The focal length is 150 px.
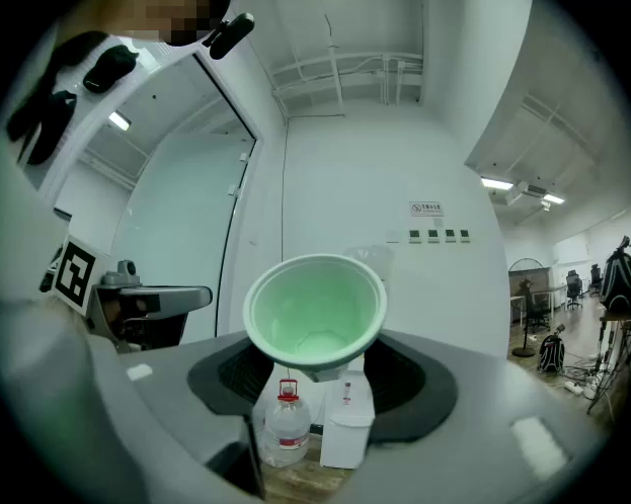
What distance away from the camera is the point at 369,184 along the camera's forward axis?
1.13m

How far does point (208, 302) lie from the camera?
0.518 ft

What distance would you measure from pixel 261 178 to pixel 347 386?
5.169 feet

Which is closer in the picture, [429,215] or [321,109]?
[429,215]

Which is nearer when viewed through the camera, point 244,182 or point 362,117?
point 244,182

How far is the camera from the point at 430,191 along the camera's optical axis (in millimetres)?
1004

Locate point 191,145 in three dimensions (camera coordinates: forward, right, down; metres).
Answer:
(0.887, -1.006, -0.865)

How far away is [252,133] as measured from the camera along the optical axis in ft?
3.71

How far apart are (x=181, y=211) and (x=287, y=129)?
151.7 centimetres

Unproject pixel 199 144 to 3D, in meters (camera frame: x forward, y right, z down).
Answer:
(0.921, -0.962, -0.885)

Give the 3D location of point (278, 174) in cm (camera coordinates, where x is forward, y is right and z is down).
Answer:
(134.6, -35.9, -73.9)

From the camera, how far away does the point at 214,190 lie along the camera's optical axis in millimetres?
943

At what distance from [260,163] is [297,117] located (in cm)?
102.7

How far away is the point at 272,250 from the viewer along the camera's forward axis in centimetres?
115.1

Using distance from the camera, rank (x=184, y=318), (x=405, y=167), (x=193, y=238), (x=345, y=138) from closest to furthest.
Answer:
(x=184, y=318), (x=193, y=238), (x=405, y=167), (x=345, y=138)

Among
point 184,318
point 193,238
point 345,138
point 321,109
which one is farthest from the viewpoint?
point 321,109

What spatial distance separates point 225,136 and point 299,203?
940 millimetres

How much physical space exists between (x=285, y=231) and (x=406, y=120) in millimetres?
1838

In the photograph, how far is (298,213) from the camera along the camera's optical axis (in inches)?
46.72

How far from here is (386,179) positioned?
111.0 centimetres

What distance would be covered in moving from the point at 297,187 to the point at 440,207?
1177mm

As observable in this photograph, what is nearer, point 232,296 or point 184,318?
point 184,318

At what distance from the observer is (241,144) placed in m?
1.11
